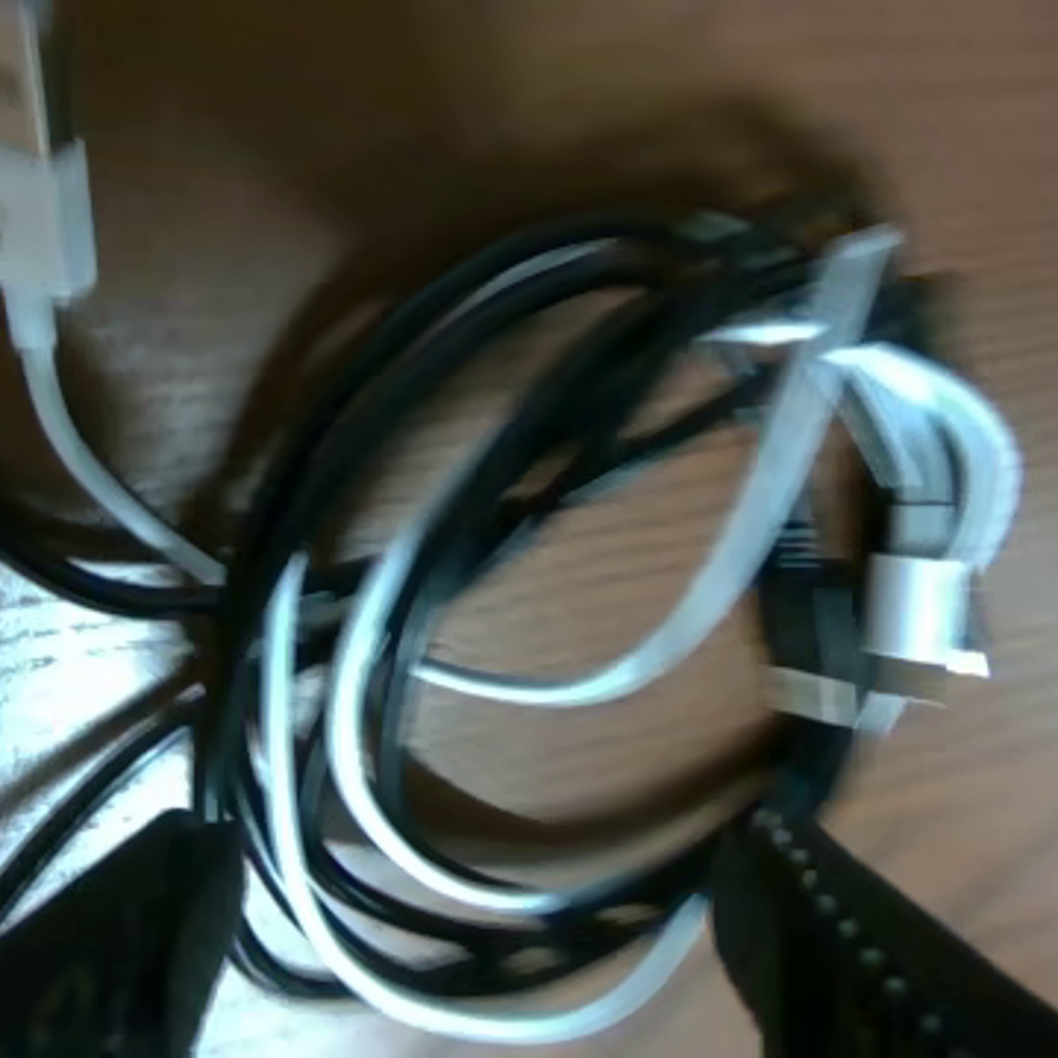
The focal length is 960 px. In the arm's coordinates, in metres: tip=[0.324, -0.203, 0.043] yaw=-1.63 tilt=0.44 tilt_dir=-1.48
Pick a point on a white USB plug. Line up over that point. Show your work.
White USB plug: pixel (1, 148)
Going straight down, the gripper lands at: (357, 686)
Gap right in the image: about -0.032 m
Gap up in the image: about 0.066 m
Image right, in the arm's axes = (cos(yaw), sin(yaw)) = (cos(-1.63), sin(-1.63)) = (-0.059, -0.998)
Image up, in the arm's axes = (-sin(yaw), cos(yaw)) = (0.998, -0.059)
Move = gap right * image right + gap up * image up = -0.032 * (-0.059, -0.998) + 0.066 * (0.998, -0.059) = (0.068, 0.028) m
Target = tip + move = (0.324, -0.203) + (0.068, 0.028) = (0.392, -0.175) m
Length of the move = sqrt(0.068^2 + 0.028^2) = 0.074 m
Lined up before the move (within 0.02 m)? 0.074 >= 0.02, so no
